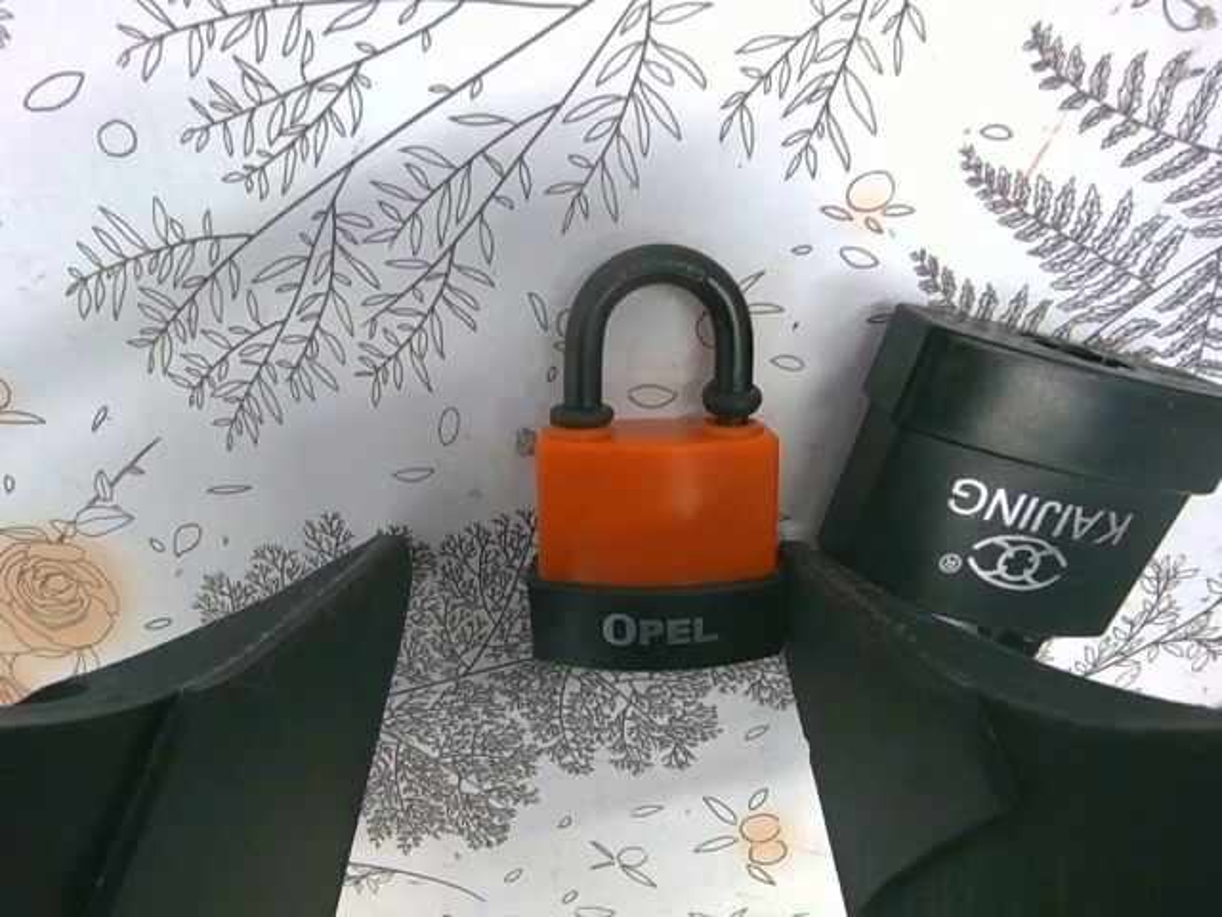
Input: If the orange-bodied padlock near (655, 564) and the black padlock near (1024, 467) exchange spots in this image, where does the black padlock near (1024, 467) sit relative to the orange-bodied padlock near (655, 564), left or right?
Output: left
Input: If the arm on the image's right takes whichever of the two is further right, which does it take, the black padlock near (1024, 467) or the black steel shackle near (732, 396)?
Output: the black padlock
